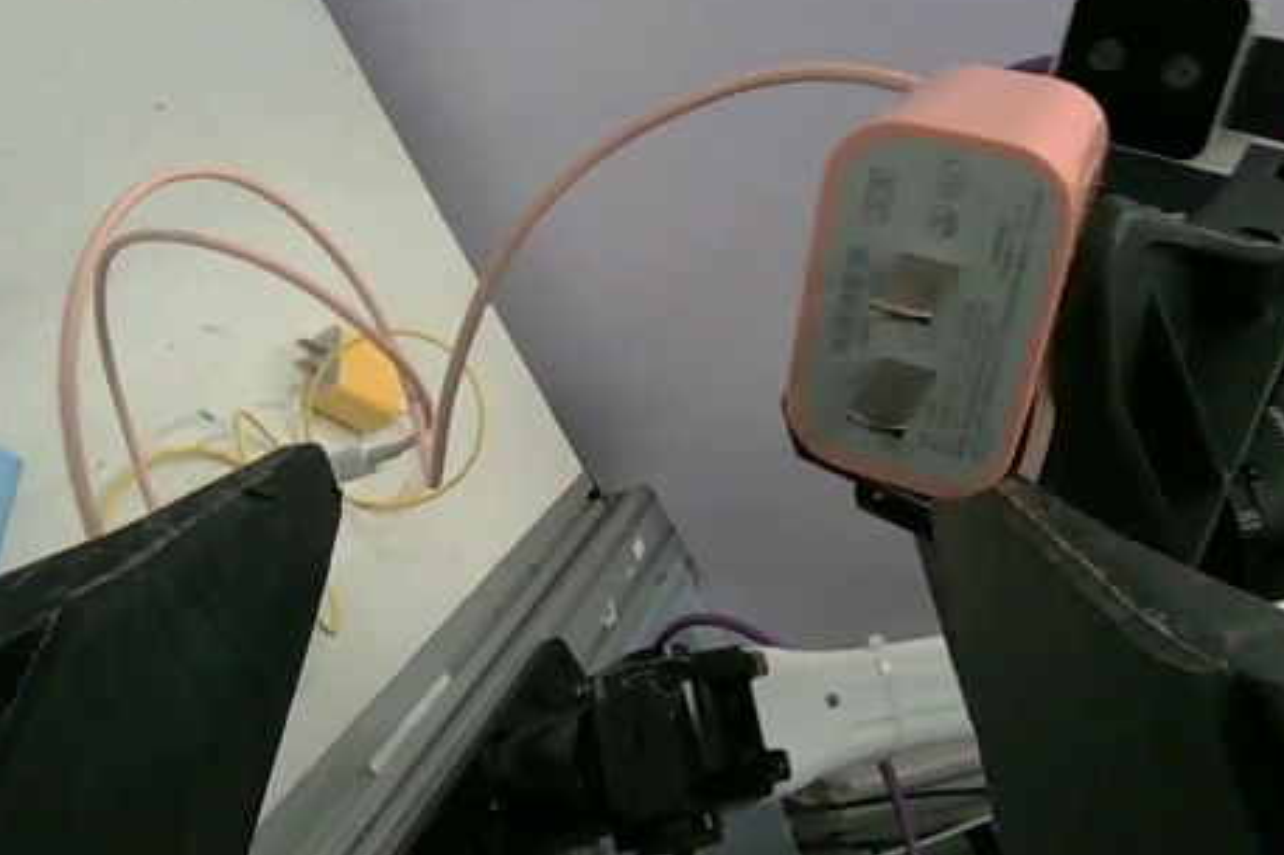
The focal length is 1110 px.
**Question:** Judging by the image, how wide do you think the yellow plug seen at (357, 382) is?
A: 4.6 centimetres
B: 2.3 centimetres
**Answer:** A: 4.6 centimetres

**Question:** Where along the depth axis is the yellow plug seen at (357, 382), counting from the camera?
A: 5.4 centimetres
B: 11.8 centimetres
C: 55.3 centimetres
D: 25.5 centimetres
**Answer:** C: 55.3 centimetres

